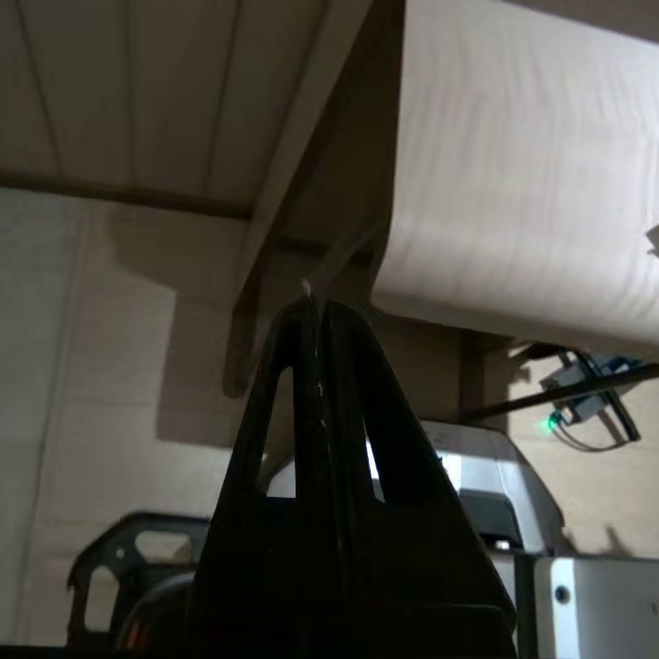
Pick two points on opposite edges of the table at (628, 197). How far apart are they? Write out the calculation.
Real size ≈ 20.1 cm
Endpoints: (602, 348), (656, 46)
Size in pixels = √((656 − 602)² + (348 − 46)²) = 307 px
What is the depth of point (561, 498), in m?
1.146
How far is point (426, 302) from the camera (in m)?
0.371
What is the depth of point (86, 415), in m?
1.029
